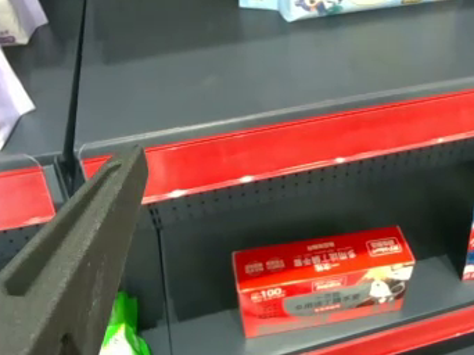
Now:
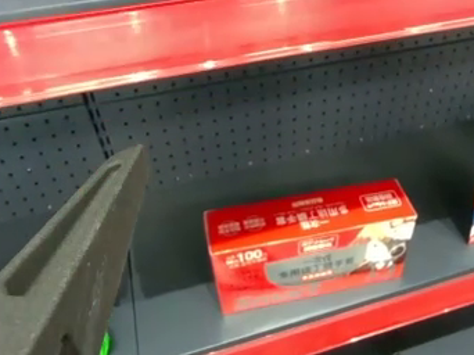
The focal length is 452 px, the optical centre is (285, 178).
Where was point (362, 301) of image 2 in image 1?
[366, 330]
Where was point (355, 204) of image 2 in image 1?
[362, 249]
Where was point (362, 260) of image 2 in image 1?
[366, 296]
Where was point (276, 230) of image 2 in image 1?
[294, 271]
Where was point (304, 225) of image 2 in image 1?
[317, 267]
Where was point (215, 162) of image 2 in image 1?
[239, 197]
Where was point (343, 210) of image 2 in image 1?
[351, 254]
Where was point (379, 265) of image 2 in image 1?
[381, 300]
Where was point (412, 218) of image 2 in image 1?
[410, 263]
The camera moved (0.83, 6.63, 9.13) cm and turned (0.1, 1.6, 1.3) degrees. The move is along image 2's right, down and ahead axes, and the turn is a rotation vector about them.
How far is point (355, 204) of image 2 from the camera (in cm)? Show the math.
In image 1: (362, 249)
Lens distortion: small
With the camera's turn undone = (362, 249) rotated by (-0.1, -1.6, -1.3) degrees = (351, 248)
Disparity in y = 248 - 204 = 44 px
Pixels from centre = 248 - 178 = 70 px
Depth = (focal length × move down - pixels from centre × move ahead) / disparity = (452 × 6.63 - 70 × 9.13) / 44 = (2996.76 - 639.1) / 44 = 2357.66 / 44 = 53.6 cm
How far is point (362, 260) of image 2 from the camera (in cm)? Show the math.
In image 1: (366, 296)
Lens distortion: small
With the camera's turn undone = (366, 296) rotated by (-0.1, -1.6, -1.3) degrees = (356, 295)
Disparity in y = 295 - 260 = 35 px
Pixels from centre = 295 - 178 = 117 px
Depth = (focal length × move down - pixels from centre × move ahead) / disparity = (452 × 6.63 - 117 × 9.13) / 35 = (2996.76 - 1068.21) / 35 = 1928.55 / 35 = 55.1 cm
